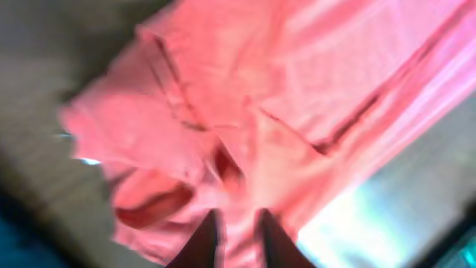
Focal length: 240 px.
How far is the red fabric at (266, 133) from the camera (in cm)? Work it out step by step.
Real span: about 39.4 cm
Opposite edges: (72, 133), (419, 133)
Apparent span = 419 - 72 = 347 px
Distance from the camera = focal length * real span / apparent span = 240 * 39.4 / 347 = 27.3 cm
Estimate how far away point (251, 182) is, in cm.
25.8
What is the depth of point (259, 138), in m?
0.26
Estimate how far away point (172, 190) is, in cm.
24.6
